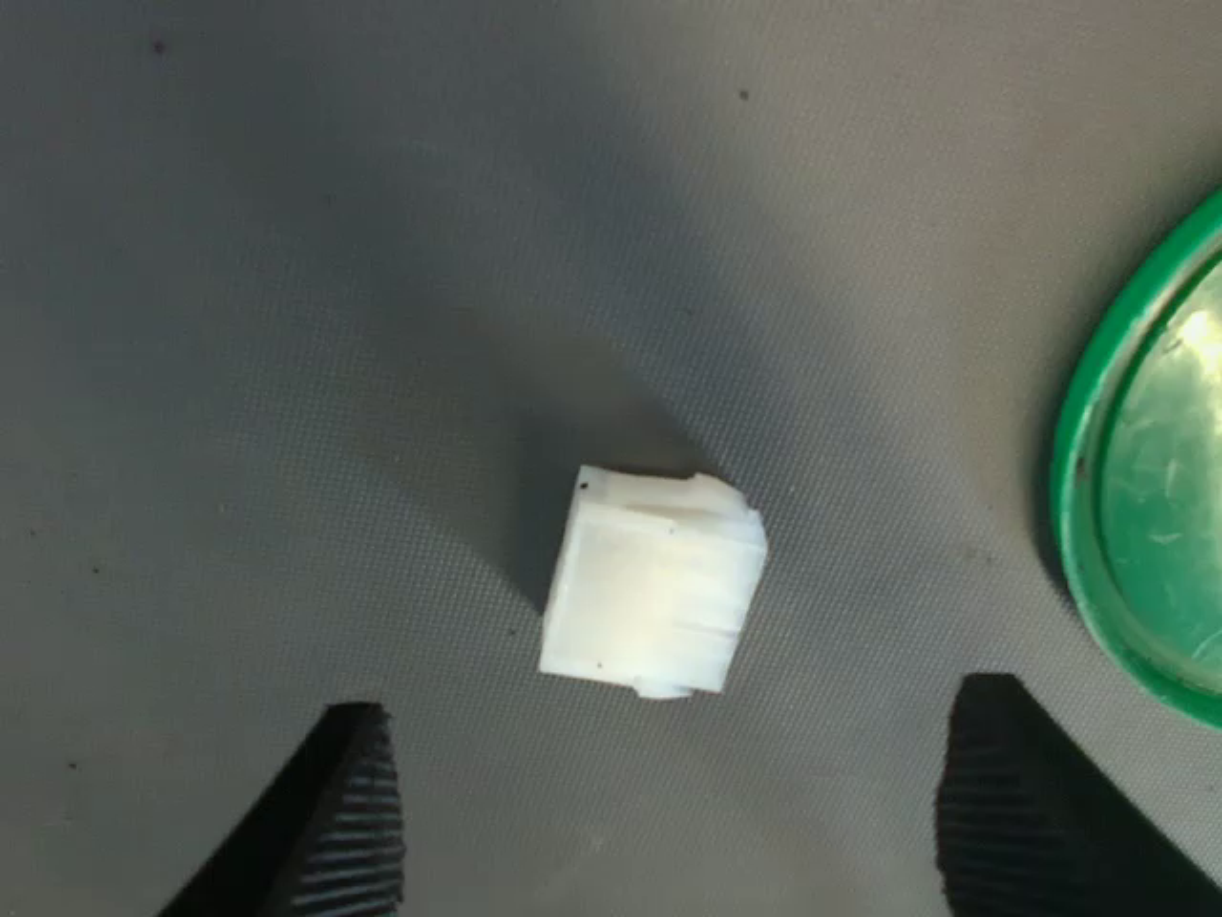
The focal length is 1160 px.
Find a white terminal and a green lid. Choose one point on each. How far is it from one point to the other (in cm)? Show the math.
White terminal: pixel (650, 583), depth ≈ 14.3 cm
Green lid: pixel (1074, 501), depth ≈ 14.8 cm
Offset across the image ≈ 5.5 cm
Depth offset = 14.8 - 14.3 = 0.5 cm
Distance = √(offset across the image² + depth offset²) = √(5.5² + 0.5²) = 5.5 cm
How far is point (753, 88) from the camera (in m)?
0.128
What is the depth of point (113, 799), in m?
0.170
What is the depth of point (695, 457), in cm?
14.8
